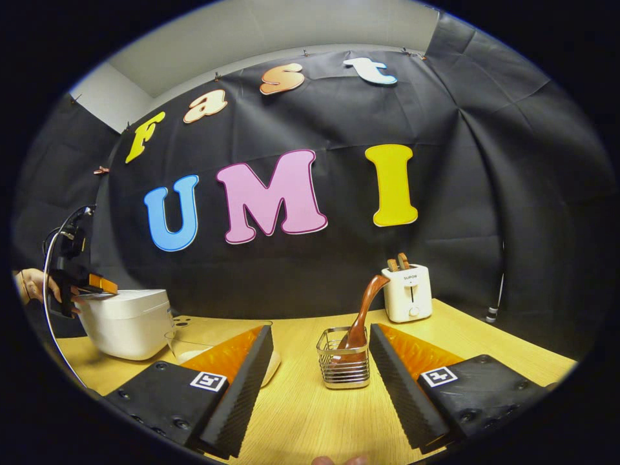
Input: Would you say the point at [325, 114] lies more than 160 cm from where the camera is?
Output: No.
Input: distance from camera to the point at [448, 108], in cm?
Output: 55.3 cm.
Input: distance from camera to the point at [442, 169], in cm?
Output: 58.5 cm.
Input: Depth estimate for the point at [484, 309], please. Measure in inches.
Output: 19.9 in.
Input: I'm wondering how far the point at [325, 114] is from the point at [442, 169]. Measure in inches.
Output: 19.1 in.
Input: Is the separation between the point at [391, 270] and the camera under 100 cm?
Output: Yes.
